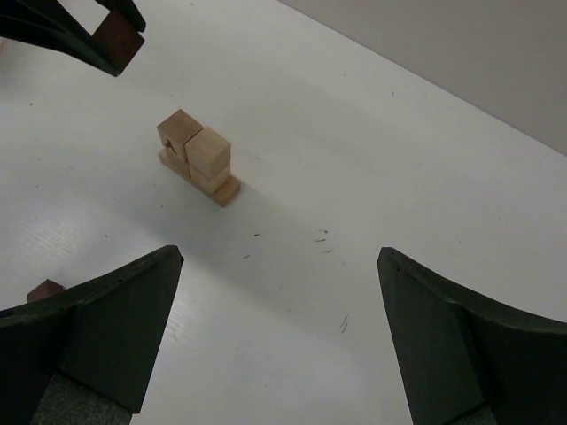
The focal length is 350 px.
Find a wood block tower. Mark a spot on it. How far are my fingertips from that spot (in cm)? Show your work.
Where the fingertips would meet: at (277, 254), depth: about 14.9 cm
Wood block tower: at (193, 150), depth: about 30.9 cm
Ahead = object depth - fingertip depth = 30.9 - 14.9 = 16.0 cm
Right of the fingertips: about -8.1 cm
Down from the fingertips: about -7.2 cm
Total distance = sqrt(ahead^2 + right^2 + down^2) = sqrt(16.0^2 + (-8.1)^2 + (-7.2)^2) = 19.3 cm
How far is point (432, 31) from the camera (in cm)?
43.4
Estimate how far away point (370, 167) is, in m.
0.419
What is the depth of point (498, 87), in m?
0.449
